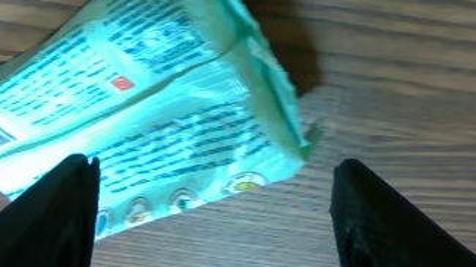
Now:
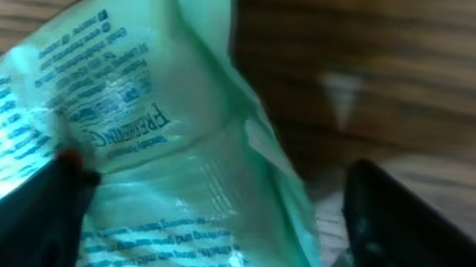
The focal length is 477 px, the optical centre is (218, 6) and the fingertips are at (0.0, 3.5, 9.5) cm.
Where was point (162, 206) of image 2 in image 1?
[199, 99]
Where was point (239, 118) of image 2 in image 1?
[244, 36]
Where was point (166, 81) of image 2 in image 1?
[198, 16]
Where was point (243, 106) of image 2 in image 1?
[246, 29]
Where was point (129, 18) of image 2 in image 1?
out of view
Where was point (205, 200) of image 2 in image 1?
[228, 90]
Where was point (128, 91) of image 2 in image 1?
[167, 28]
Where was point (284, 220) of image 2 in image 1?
[276, 100]
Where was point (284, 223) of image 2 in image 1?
[276, 102]
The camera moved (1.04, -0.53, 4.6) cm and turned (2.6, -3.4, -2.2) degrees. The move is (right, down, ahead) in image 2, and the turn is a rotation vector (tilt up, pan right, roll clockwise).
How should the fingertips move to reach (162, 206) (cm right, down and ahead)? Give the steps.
In image 1: (199, 99)
Lens distortion: small
Without the rotation = (199, 99) rotated by (-2.6, 3.4, 2.2) degrees = (223, 121)
Disparity in y = 121 − 206 = -85 px
Pixels from centre = 121 − 6 = 115 px
Depth = (focal length × move down − pixels from centre × move ahead) ÷ disparity = (477 × (-0.53) − 115 × 4.6) ÷ (-85) = (-252.81 − 529) ÷ (-85) = -781.81 ÷ (-85) = 9.2 cm
Right of the camera = (x − centre x) × depth ÷ focal length = (162 − 218) × 9.2 ÷ 477 = -1.1 cm
Down from the camera = (y − centre y) × depth ÷ focal length = (206 − 6) × 9.2 ÷ 477 = 3.9 cm
Offset = (right, down, depth) − fingertips = (-1.1, 3.9, 9.2) − (0.0, 3.5, 9.5) = (-1.1, 0.4, -0.3) cm
If I closed now, would that point be between the fingertips? yes
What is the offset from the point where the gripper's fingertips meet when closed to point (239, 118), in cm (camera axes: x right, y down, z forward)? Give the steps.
In image 1: (244, 36)
Lens distortion: small
Without the rotation = (244, 36) rotated by (-2.6, 3.4, 2.2) degrees = (271, 60)
Disparity in y = 60 − 118 = -58 px
Pixels from centre = 60 − 6 = 54 px
Depth = (focal length × move down − pixels from centre × move ahead) ÷ disparity = (477 × (-0.53) − 54 × 4.6) ÷ (-58) = (-252.81 − 248.4) ÷ (-58) = -501.21 ÷ (-58) = 8.6 cm
Right of the camera = (x − centre x) × depth ÷ focal length = (239 − 218) × 8.6 ÷ 477 = 0.4 cm
Down from the camera = (y − centre y) × depth ÷ focal length = (118 − 6) × 8.6 ÷ 477 = 2.0 cm
Offset = (right, down, depth) − fingertips = (0.4, 2.0, 8.6) − (0.0, 3.5, 9.5) = (0.4, -1.5, -0.9) cm
If I closed now, would that point be between the fingertips? maybe
